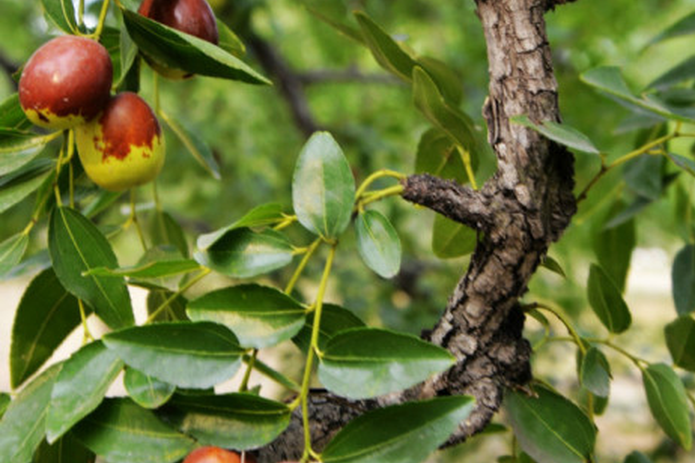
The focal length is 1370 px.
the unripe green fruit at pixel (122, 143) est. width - 1.1 inches
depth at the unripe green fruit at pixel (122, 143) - 15.8 inches
